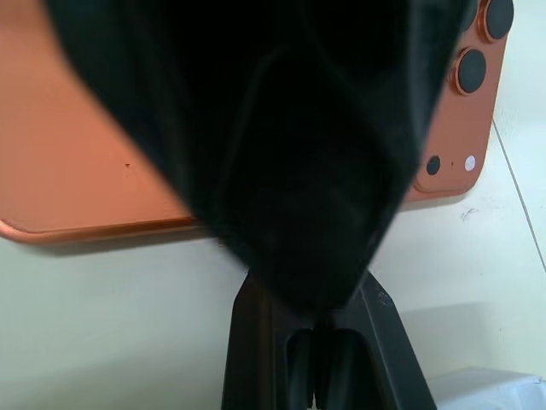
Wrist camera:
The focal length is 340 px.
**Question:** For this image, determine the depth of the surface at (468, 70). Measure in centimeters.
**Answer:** 13.3 cm

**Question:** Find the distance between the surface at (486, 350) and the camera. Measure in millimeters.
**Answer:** 140 mm

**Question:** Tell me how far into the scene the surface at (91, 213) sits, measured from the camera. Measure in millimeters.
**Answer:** 83 mm

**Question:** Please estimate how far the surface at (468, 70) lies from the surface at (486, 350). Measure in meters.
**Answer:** 0.116 m

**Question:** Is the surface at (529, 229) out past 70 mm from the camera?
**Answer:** yes

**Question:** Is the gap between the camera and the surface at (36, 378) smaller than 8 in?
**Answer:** yes

